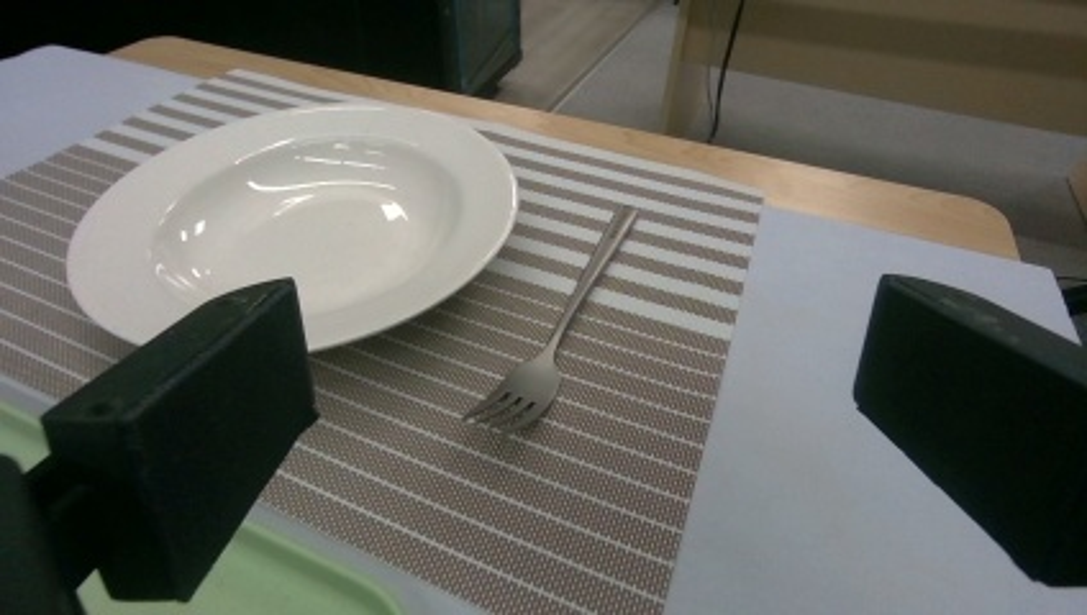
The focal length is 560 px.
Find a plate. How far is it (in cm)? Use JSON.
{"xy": [344, 198], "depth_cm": 33.3}
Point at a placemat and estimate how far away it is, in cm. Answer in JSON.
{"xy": [534, 518], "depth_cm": 20.6}
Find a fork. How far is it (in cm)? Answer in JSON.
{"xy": [511, 408], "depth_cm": 23.9}
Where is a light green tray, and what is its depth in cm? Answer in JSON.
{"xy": [270, 577], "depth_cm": 18.5}
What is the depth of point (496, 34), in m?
1.843
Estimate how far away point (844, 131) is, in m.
1.930
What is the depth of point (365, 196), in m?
0.334
